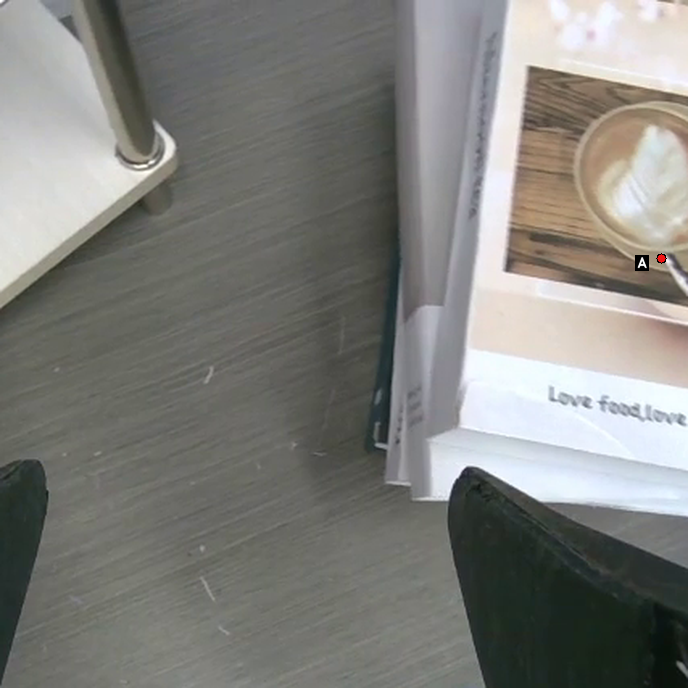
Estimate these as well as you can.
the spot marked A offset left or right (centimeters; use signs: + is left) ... -16.6
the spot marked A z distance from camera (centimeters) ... 27.8
